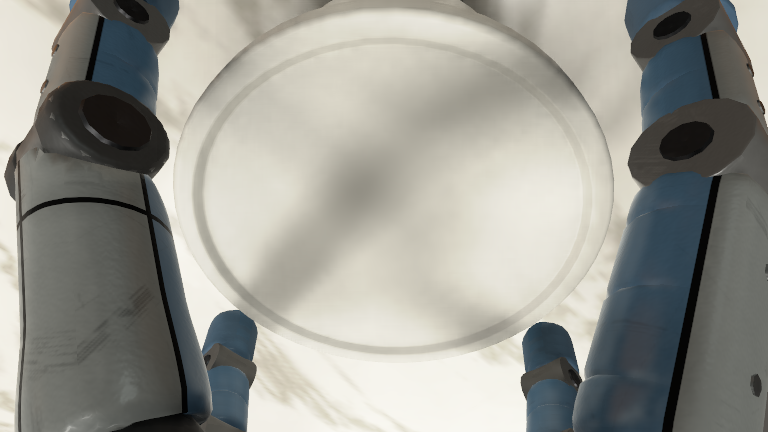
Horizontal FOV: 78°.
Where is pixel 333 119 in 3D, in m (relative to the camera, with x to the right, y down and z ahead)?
(-0.011, -0.021, 0.103)

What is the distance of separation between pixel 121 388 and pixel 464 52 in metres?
0.079

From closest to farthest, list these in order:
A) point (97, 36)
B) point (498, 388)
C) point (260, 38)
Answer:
point (97, 36)
point (260, 38)
point (498, 388)

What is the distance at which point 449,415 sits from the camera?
1.011ft

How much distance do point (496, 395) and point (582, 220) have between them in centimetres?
20.9

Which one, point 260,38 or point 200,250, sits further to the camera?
point 200,250

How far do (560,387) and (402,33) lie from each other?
101mm

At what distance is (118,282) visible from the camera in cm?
4.9

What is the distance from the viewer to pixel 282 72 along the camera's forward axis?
0.317 feet

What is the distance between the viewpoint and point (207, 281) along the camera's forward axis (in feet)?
0.787

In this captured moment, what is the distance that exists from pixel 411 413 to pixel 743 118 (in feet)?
0.953

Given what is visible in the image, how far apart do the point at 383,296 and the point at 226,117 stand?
0.065 meters

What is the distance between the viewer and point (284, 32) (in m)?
0.090

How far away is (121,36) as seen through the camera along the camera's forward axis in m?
0.072

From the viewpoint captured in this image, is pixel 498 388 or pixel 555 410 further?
pixel 498 388

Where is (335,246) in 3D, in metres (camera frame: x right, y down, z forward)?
(-0.013, 0.008, 0.125)

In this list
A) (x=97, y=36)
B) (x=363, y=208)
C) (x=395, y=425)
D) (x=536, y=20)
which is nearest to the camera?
(x=97, y=36)

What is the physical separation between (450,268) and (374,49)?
62mm

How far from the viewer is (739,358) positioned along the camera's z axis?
4.5 cm

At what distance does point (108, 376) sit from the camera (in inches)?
1.71

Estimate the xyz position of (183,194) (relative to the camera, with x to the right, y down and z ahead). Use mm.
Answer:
(-48, -5, 114)

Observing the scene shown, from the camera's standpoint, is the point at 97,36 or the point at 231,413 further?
the point at 231,413

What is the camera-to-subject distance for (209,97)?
0.323ft
